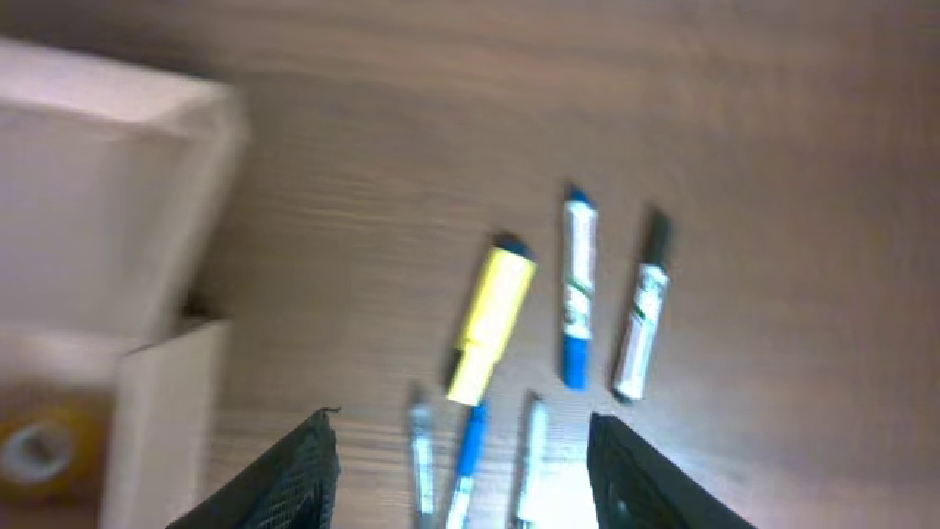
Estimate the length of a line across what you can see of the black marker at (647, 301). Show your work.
True size ≈ 13.4 cm
Opposite edges: (626, 397), (666, 218)
Apparent size = √((666 - 626)² + (397 - 218)²) = 183 px
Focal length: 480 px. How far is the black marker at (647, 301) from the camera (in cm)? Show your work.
Depth = focal length × true size / apparent size = 480 × 13.4 / 183 = 35.1 cm
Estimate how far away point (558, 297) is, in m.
0.350
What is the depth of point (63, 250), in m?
0.238
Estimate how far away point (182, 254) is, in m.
0.253
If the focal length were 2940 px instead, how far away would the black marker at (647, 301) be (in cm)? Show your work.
Depth = focal length × true size / apparent size = 2940 × 13.4 / 183 = 215.3 cm
